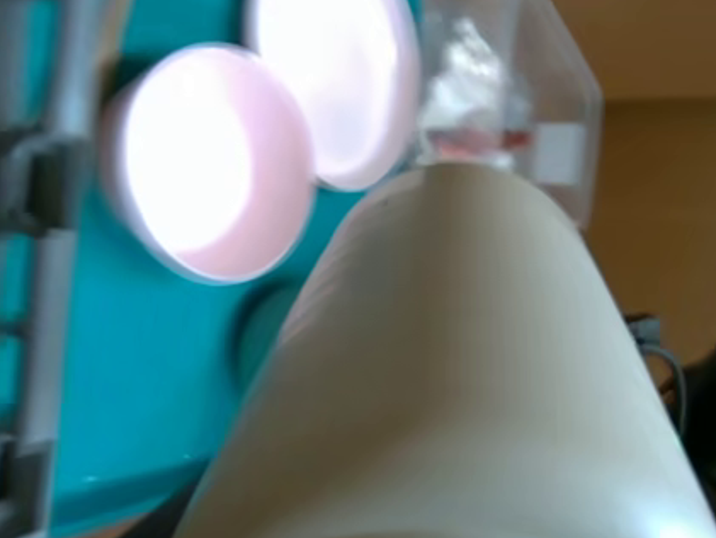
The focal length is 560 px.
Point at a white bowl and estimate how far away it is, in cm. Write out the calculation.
Position in the image: (206, 135)
Opposite edges: (145, 75), (282, 258)
Apparent size = sqrt((282 - 145)**2 + (258 - 75)**2) = 229 px
True size ~ 11.8 cm
Distance = focal length * true size / apparent size = 560 * 11.8 / 229 = 28.9 cm
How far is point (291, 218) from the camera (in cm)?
33.7
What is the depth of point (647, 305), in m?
0.94
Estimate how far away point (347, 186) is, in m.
0.42
